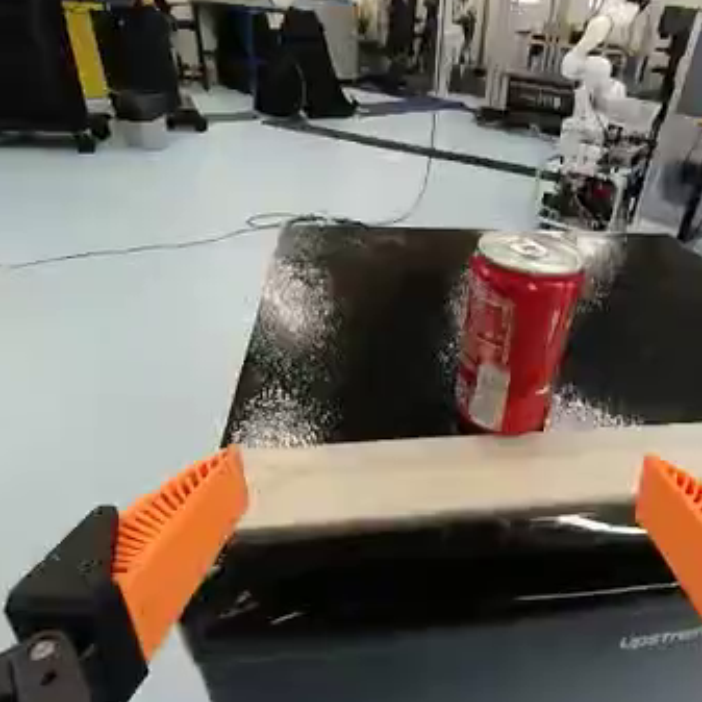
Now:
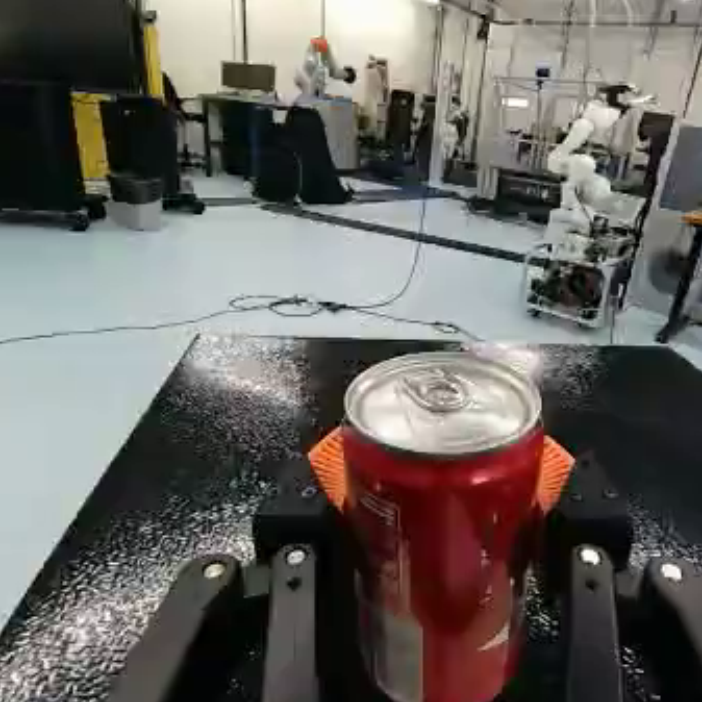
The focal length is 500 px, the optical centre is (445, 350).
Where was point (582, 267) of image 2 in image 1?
[594, 179]
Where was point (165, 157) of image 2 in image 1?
[164, 70]
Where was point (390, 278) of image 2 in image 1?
[401, 194]
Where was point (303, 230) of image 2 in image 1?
[309, 146]
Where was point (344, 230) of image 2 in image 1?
[351, 145]
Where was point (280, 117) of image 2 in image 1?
[276, 22]
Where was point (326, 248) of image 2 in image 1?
[334, 165]
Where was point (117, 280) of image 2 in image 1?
[135, 200]
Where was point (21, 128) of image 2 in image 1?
[18, 43]
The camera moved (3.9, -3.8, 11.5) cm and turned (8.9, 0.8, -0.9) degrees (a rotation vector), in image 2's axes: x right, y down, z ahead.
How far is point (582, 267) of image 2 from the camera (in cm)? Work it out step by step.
Match in image 1: (594, 179)
Lens distortion: small
With the camera's turn undone = (594, 179) rotated by (-8.9, -0.8, 0.9) degrees = (583, 265)
Disparity in y = 265 - 267 = -2 px, too small to triangulate
Estimated depth ~ 287.0 cm
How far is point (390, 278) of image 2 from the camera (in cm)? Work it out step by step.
Match in image 1: (401, 194)
Lens distortion: small
With the camera's turn undone = (401, 194) rotated by (-8.9, -0.8, 0.9) degrees = (397, 275)
Disparity in x = 397 - 390 = 7 px, too small to triangulate
Estimated depth ~ 342.7 cm
